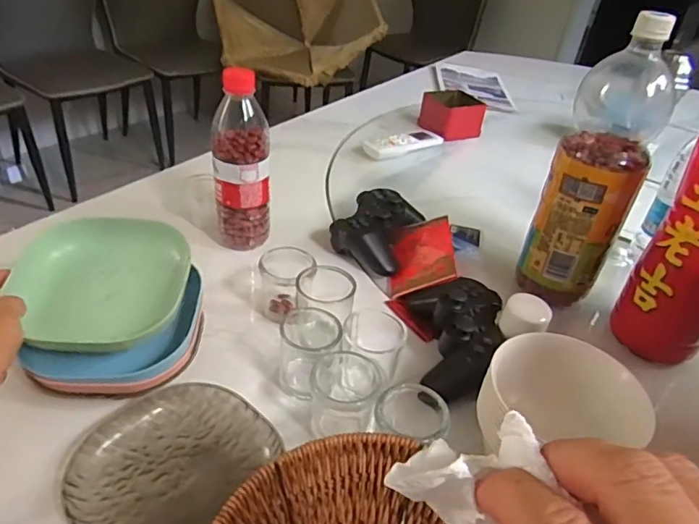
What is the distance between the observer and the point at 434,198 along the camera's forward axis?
777 millimetres

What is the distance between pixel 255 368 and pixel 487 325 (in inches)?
8.72

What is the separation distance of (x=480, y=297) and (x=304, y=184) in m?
0.342

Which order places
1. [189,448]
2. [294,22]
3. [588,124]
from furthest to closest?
1. [294,22]
2. [588,124]
3. [189,448]

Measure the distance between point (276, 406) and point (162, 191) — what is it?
39.9 cm

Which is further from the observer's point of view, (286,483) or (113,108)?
(113,108)

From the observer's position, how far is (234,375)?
46.3 cm

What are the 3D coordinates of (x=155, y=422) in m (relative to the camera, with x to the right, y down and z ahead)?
(-0.156, 0.128, 0.418)

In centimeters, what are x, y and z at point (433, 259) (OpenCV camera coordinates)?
(9.5, -0.3, 59.2)

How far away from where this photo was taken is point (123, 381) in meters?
0.440

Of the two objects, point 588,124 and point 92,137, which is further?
point 92,137

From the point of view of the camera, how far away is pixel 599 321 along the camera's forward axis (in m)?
0.595

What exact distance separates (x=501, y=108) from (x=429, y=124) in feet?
0.899

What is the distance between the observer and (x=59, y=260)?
0.470 meters

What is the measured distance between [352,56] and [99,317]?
194.7cm

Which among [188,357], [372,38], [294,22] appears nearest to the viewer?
[188,357]

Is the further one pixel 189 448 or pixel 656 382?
pixel 656 382

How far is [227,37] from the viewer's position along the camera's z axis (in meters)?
2.290

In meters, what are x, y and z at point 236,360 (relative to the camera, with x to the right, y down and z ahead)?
(-0.104, 0.091, 0.479)

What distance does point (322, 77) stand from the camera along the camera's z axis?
2134 mm

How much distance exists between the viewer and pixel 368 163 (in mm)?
865

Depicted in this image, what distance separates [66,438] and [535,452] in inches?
15.30

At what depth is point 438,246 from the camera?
0.612 metres
